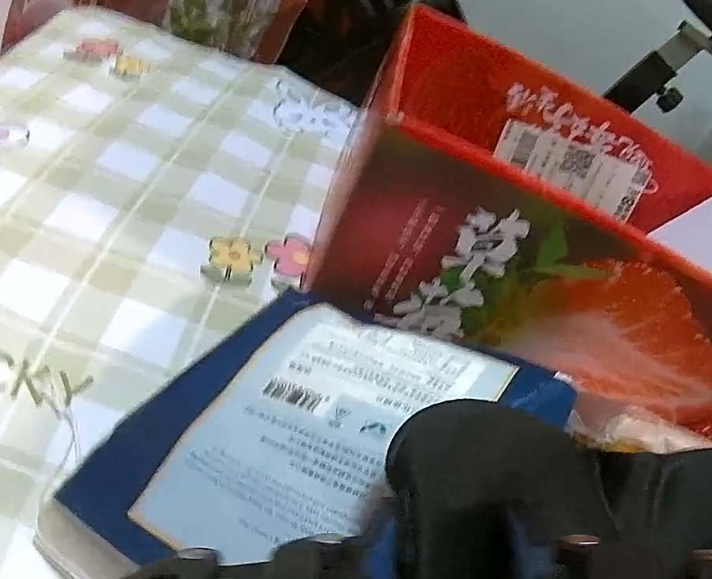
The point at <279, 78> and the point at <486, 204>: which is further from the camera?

The point at <279, 78> is deeper.

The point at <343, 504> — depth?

It's about 7.0in away.

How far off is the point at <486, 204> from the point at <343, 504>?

roughly 5.1in

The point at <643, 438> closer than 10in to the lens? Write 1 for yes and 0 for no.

1

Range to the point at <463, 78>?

Depth: 16.5in.

